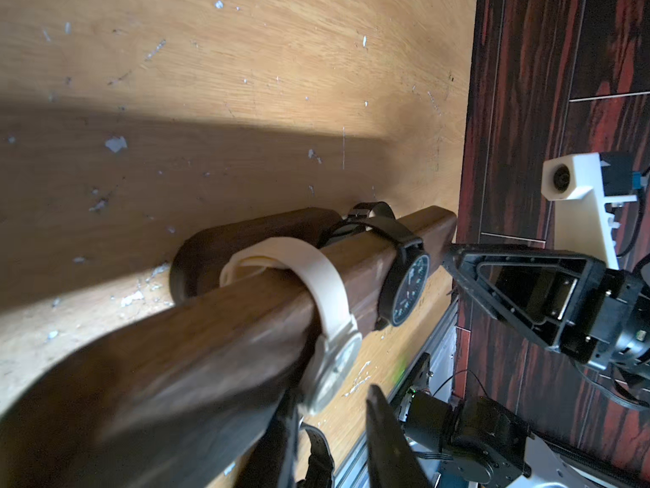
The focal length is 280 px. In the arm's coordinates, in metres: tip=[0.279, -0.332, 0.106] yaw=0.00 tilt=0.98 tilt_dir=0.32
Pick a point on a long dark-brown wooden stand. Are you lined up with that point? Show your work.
Long dark-brown wooden stand: pixel (219, 332)
Going straight down, the gripper lands at: (328, 398)
Gap right in the picture ≈ -0.033 m
Gap up in the picture ≈ 0.035 m
Picture right, in the arm's axes = (cos(yaw), sin(yaw)) = (cos(0.00), sin(0.00)) = (1.000, 0.000)
Picture up, in the arm's axes = (-sin(yaw), cos(yaw)) = (0.000, 1.000)
Move = gap right × picture right + gap up × picture up = -0.033 × (1.000, 0.000) + 0.035 × (0.000, 1.000) = (-0.033, 0.035) m
New position = tip + move = (0.279, -0.332) + (-0.033, 0.035) = (0.246, -0.297) m
Length of the move = √((-0.033)² + 0.035²) = 0.048 m
Lined up (within 0.02 m)? 0.048 ≥ 0.02, so no
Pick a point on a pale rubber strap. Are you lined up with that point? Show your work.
Pale rubber strap: pixel (332, 315)
Going straight down, the gripper lands at: (328, 398)
Gap right in the picture ≈ 0.003 m
Gap up in the picture ≈ 0.027 m
Picture right, in the arm's axes = (cos(yaw), sin(yaw)) = (cos(0.00), sin(0.00)) = (1.000, 0.000)
Picture up, in the arm's axes = (-sin(yaw), cos(yaw)) = (0.000, 1.000)
Move = gap right × picture right + gap up × picture up = 0.003 × (1.000, 0.000) + 0.027 × (0.000, 1.000) = (0.003, 0.027) m
New position = tip + move = (0.279, -0.332) + (0.003, 0.027) = (0.282, -0.305) m
Length of the move = √(0.003² + 0.027²) = 0.027 m
Lined up (within 0.02 m)? 0.027 ≥ 0.02, so no
